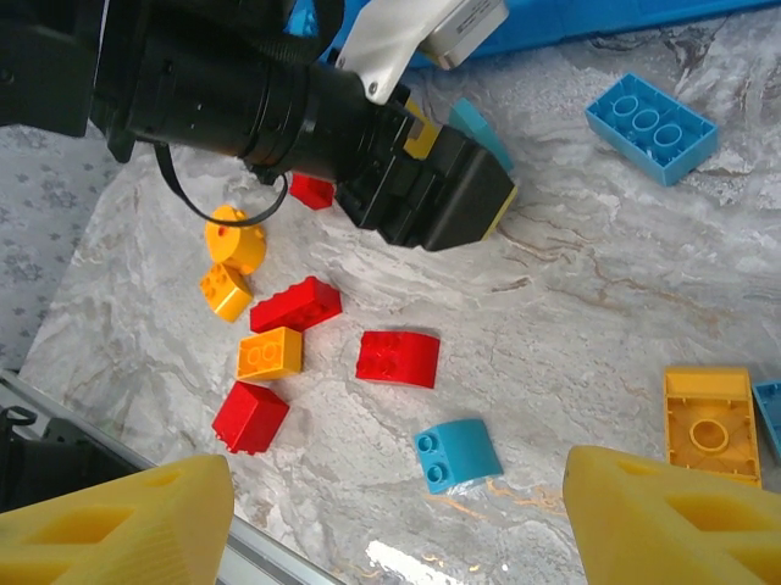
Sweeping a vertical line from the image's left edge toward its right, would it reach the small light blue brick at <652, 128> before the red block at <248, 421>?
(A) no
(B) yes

A

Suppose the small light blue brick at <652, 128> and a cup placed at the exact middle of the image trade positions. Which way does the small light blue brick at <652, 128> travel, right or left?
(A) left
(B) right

A

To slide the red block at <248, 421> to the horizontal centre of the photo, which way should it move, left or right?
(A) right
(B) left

A

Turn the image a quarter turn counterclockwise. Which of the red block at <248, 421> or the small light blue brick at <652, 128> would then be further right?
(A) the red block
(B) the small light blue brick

A

